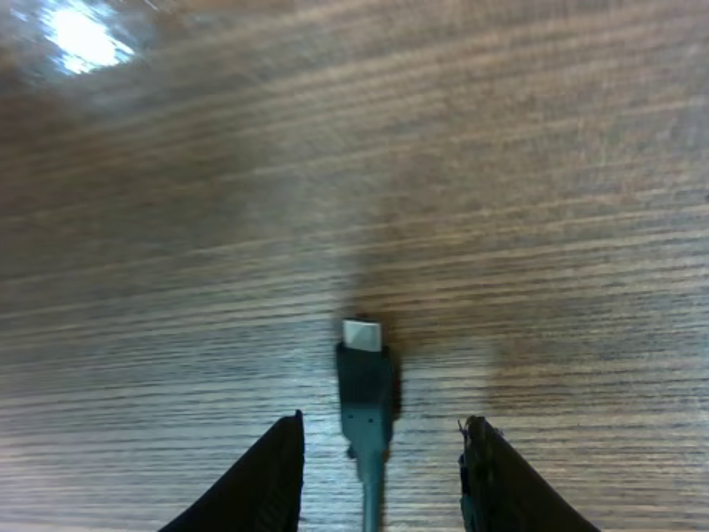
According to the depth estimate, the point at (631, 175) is 0.082 m from the camera.
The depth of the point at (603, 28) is 0.077 m.
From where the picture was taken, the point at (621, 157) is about 0.081 m away.
